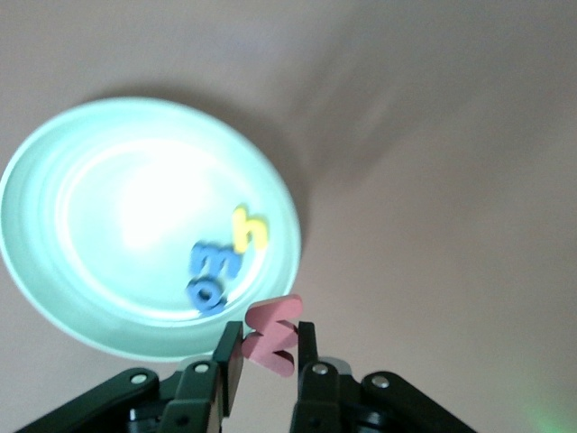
the yellow hooked letter seen at (248, 230) is the destination; in depth from the camera, the small red foam zigzag letter seen at (271, 335) goes farther
the on-screen vertical direction for getting the small red foam zigzag letter seen at (271, 335) to the yellow hooked letter seen at (248, 230) is up
